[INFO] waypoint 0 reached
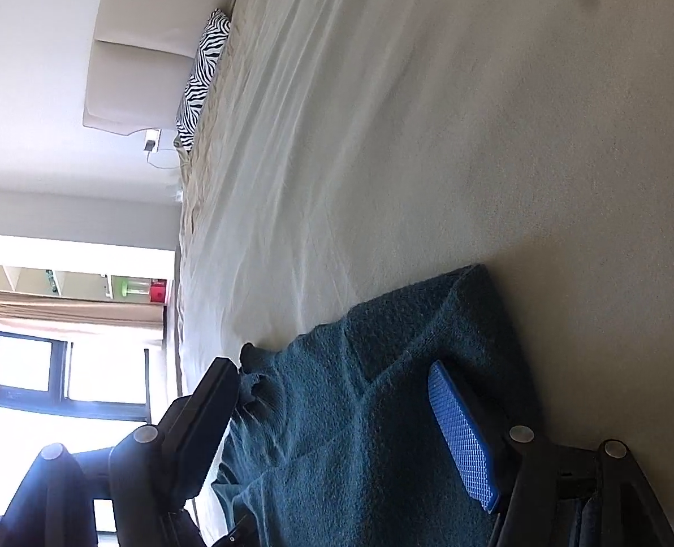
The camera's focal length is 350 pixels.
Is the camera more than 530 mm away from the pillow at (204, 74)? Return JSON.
{"result": true}
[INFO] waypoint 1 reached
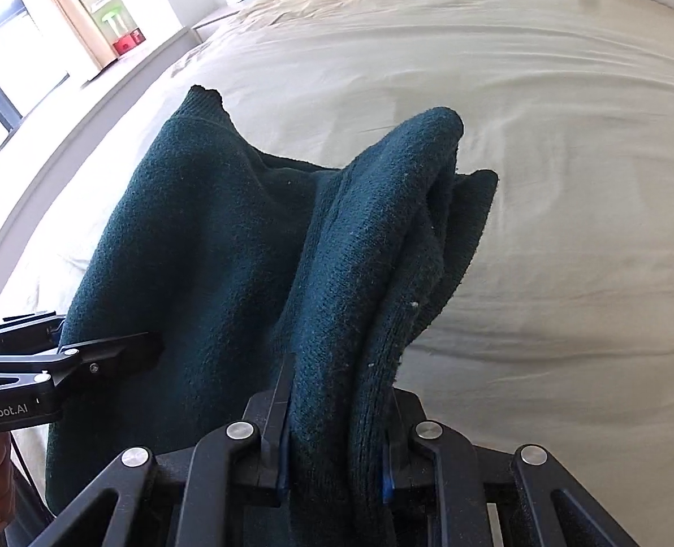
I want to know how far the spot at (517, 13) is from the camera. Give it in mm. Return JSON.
{"result_mm": 539}
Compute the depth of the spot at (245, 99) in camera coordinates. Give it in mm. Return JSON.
{"result_mm": 558}
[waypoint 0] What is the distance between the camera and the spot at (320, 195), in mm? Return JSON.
{"result_mm": 237}
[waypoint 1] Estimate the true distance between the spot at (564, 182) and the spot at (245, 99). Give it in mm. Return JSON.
{"result_mm": 521}
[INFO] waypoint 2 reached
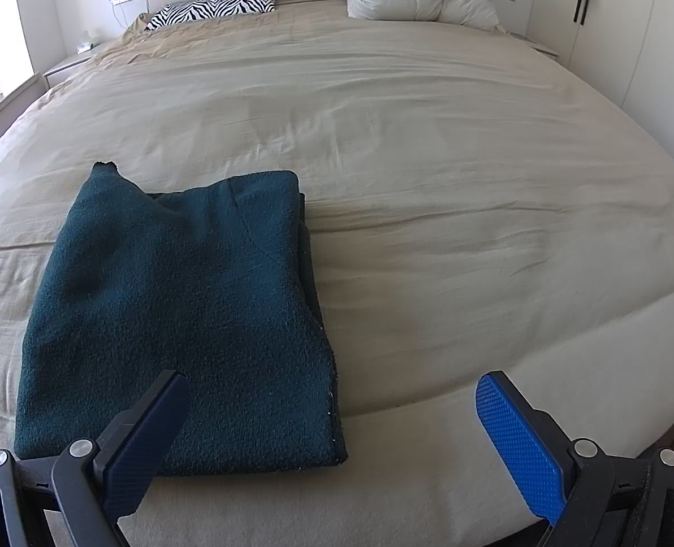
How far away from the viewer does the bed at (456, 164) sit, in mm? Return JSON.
{"result_mm": 405}
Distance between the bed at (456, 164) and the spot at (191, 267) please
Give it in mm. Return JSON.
{"result_mm": 329}
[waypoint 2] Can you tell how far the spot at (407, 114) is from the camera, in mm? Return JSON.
{"result_mm": 492}
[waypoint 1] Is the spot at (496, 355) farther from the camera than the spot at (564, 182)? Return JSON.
{"result": false}
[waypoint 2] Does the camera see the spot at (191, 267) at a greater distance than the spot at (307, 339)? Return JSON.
{"result": true}
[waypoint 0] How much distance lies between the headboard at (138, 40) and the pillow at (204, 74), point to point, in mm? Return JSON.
{"result_mm": 484}
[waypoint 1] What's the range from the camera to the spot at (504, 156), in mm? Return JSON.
{"result_mm": 334}
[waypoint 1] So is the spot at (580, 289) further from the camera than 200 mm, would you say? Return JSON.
{"result": true}
